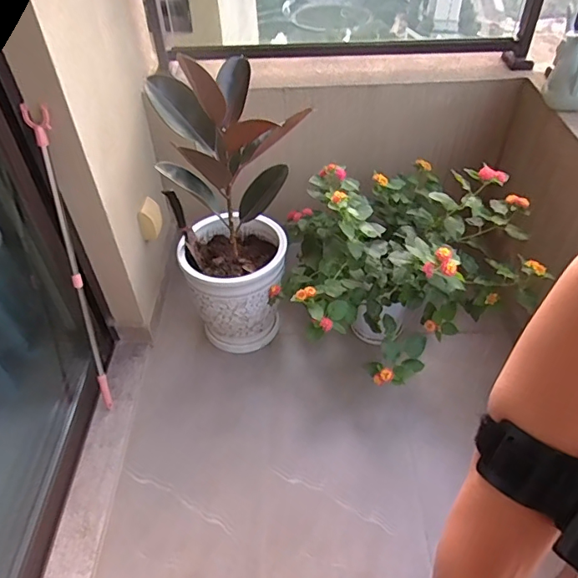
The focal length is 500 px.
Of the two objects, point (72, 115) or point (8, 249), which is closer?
point (72, 115)

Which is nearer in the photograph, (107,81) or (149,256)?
(107,81)

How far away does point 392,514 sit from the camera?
1181 millimetres

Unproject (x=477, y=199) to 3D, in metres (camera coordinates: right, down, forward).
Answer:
(0.437, -0.208, 1.157)

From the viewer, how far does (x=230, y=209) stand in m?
1.304

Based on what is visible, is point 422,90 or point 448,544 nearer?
point 448,544

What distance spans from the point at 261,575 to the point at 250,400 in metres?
0.422

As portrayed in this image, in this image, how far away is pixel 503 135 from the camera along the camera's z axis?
134.3 cm

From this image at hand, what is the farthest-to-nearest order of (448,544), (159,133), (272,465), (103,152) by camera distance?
(159,133) → (272,465) → (103,152) → (448,544)

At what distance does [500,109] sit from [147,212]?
989mm

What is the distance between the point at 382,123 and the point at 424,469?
0.933 meters

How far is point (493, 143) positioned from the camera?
1364mm

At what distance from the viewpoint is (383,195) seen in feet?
4.298

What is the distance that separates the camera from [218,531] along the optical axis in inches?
46.07

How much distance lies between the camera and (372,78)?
1.388 m

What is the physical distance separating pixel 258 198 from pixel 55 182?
19.36 inches

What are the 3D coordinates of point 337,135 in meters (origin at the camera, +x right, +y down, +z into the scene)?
(0.140, -0.441, 1.433)

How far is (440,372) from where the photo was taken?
4.519 ft

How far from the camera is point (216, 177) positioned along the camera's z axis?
44.62 inches

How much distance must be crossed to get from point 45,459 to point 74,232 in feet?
1.988

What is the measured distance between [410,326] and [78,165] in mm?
945

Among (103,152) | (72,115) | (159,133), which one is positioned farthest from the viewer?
(159,133)

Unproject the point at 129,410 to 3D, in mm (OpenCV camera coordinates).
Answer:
(-427, 326, 1338)
